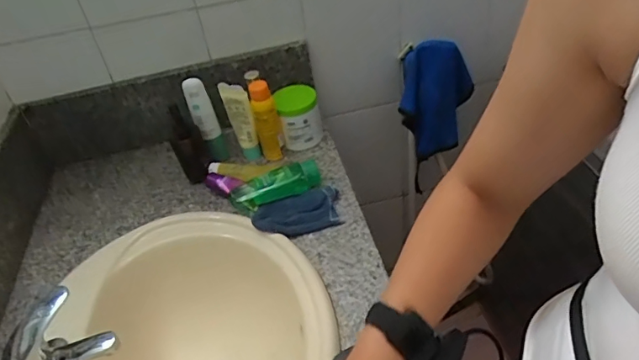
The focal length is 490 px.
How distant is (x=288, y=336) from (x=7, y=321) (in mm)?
423

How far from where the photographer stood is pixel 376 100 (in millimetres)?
1121

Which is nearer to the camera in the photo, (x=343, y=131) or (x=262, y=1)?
(x=262, y=1)

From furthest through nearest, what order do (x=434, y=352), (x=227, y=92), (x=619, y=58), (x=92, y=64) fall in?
(x=92, y=64)
(x=227, y=92)
(x=434, y=352)
(x=619, y=58)

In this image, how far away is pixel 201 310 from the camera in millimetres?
786

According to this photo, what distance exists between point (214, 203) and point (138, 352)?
0.896 feet

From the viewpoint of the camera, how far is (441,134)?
1.054 meters

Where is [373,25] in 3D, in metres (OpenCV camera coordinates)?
(0.110, -0.314, 1.006)

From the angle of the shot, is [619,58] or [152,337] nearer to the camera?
[619,58]

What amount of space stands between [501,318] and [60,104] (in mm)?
840

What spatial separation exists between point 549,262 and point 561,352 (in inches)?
12.94

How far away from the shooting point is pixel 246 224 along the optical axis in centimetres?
81.3

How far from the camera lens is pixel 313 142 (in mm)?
966

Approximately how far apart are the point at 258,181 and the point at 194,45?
0.432m

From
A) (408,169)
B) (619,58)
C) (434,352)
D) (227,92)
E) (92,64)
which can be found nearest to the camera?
(619,58)

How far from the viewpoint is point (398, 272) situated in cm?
45.4

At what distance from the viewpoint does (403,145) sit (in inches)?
47.67

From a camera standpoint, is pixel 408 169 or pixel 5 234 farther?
pixel 408 169

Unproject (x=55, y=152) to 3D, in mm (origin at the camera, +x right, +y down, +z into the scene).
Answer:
(-520, -54, 973)

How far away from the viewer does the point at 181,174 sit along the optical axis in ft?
3.106

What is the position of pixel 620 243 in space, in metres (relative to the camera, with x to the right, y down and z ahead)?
(0.167, 0.035, 0.274)

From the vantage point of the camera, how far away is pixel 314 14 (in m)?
0.967

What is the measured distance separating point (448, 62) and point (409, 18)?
130mm
